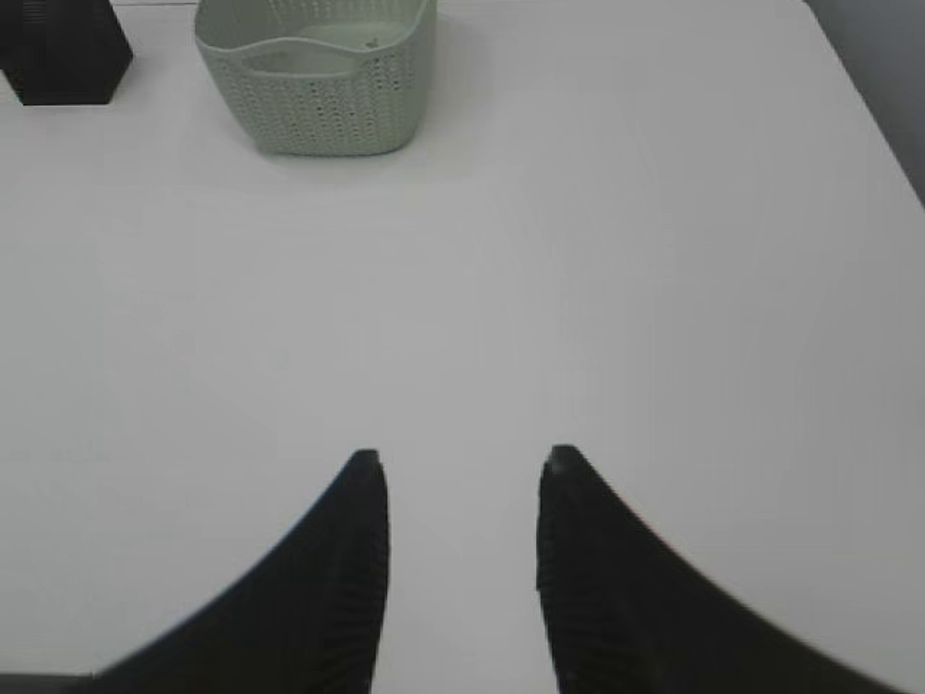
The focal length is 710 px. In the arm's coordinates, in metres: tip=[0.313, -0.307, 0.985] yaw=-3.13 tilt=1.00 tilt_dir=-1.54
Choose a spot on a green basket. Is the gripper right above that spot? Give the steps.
Green basket: pixel (320, 94)
Going straight down, the gripper lands at: (470, 658)
Error right in the image ≈ -0.088 m
Error up in the image ≈ 0.332 m
Image right, in the arm's axes = (cos(yaw), sin(yaw)) = (cos(-3.13), sin(-3.13)) = (-1.000, -0.012)
Image up, in the arm's axes = (-sin(yaw), cos(yaw)) = (0.012, -1.000)
Move = error right * image right + error up * image up = -0.088 * (-1.000, -0.012) + 0.332 * (0.012, -1.000) = (0.092, -0.331) m
Target = tip + move = (0.313, -0.307) + (0.092, -0.331) = (0.405, -0.638) m
Distance to move = sqrt(0.092^2 + (-0.331)^2) = 0.344 m
Lined up (within 0.02 m)? 0.344 >= 0.02, so no
